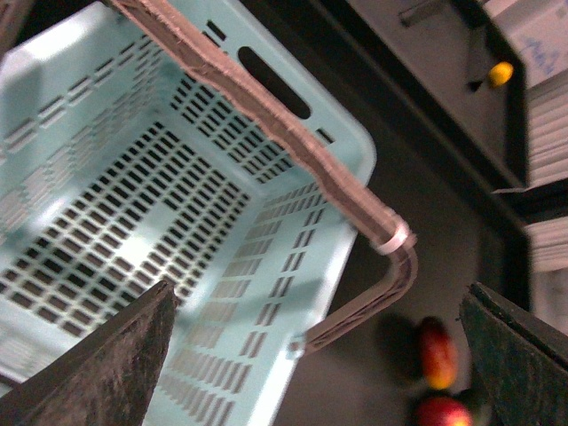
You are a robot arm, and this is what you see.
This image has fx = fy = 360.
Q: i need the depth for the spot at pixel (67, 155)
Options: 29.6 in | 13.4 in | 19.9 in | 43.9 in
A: 13.4 in
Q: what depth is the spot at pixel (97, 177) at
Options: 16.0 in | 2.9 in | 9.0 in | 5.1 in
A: 16.0 in
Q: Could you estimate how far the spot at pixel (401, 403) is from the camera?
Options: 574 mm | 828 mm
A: 574 mm
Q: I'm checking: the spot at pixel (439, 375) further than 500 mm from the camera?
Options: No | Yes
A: Yes
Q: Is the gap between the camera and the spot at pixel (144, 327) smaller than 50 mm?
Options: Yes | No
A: No
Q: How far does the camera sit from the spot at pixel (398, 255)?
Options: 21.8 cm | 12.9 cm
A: 21.8 cm
